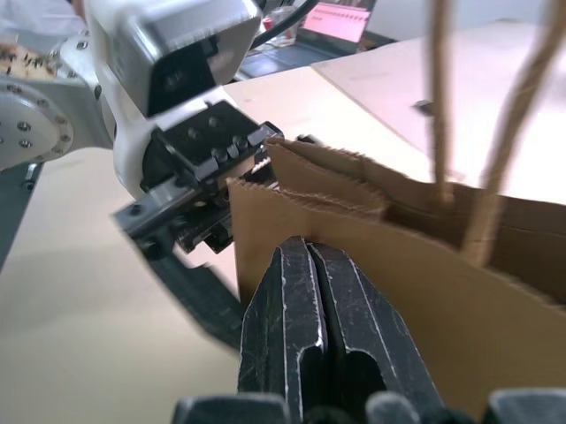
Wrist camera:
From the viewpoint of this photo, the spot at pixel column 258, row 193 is 10.5 cm away.
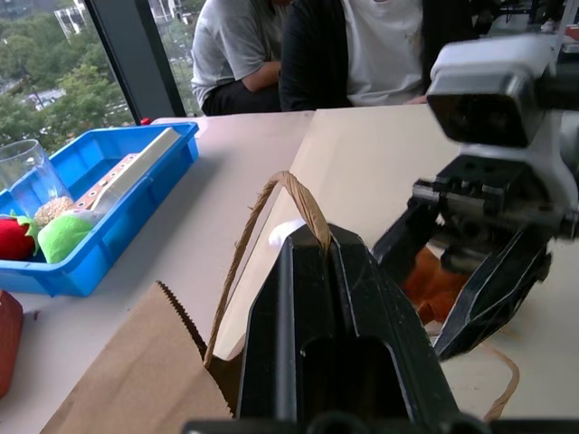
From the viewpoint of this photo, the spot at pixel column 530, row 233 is 15.7 cm away.
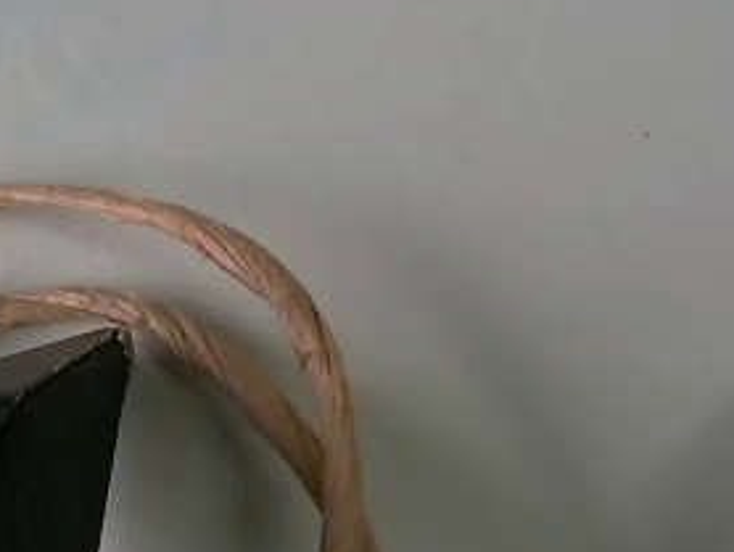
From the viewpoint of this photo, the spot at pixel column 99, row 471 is 9.2 cm away.
